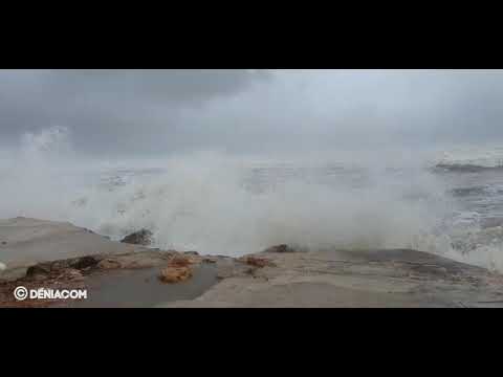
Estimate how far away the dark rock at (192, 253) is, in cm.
577.5
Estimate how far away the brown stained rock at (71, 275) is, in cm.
417.6
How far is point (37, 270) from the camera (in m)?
4.291
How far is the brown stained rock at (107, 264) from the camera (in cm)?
455.7
